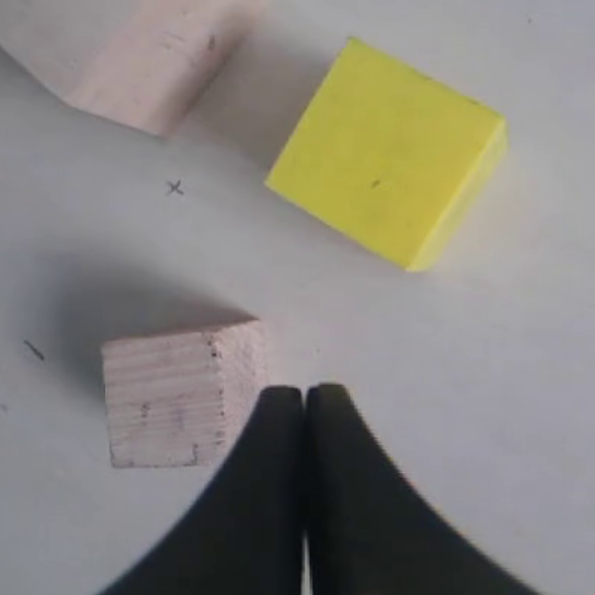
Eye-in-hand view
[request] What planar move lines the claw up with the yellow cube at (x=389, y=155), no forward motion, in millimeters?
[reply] right by 32mm, then up by 12mm
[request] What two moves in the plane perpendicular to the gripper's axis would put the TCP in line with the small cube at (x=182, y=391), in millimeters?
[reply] left by 43mm, then down by 79mm
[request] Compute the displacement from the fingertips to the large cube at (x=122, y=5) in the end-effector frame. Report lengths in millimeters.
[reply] left by 60mm, then up by 58mm, then forward by 170mm
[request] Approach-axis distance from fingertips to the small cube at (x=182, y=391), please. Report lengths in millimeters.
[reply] 142mm
